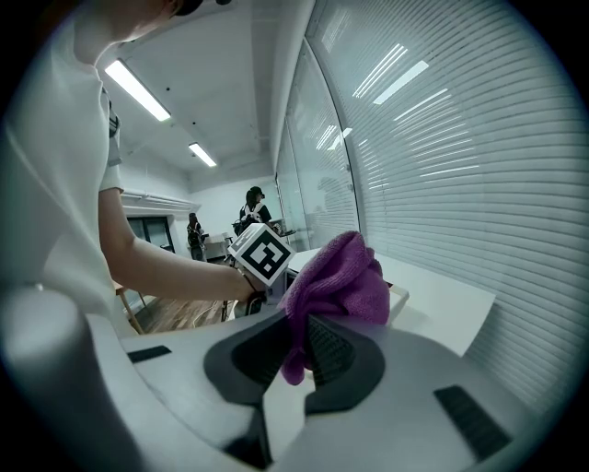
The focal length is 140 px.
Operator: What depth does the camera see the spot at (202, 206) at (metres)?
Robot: 4.04
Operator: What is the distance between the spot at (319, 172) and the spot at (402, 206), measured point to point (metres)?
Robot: 0.77
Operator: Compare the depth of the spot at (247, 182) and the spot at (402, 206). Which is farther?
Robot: spot at (247, 182)
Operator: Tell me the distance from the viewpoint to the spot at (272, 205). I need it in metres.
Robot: 4.46
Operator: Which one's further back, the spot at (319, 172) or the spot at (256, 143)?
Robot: spot at (256, 143)
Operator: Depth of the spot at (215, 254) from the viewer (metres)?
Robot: 4.13
